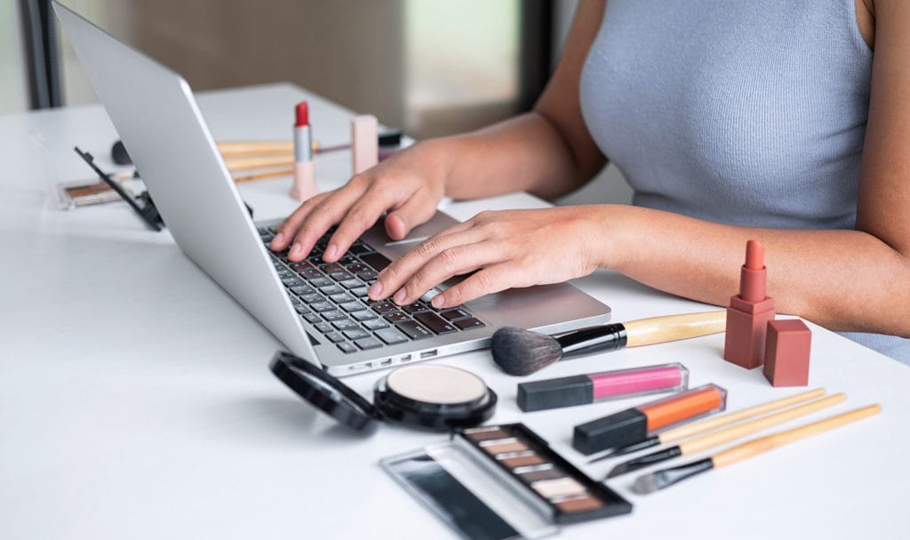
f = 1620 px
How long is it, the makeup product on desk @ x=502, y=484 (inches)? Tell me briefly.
close to 5.7 in
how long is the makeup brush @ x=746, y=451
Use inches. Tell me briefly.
Estimated 6.1 in.
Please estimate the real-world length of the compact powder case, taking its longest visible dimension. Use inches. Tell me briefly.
Looks like 5.3 in.
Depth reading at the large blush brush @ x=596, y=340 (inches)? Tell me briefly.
43.1 in, roughly.
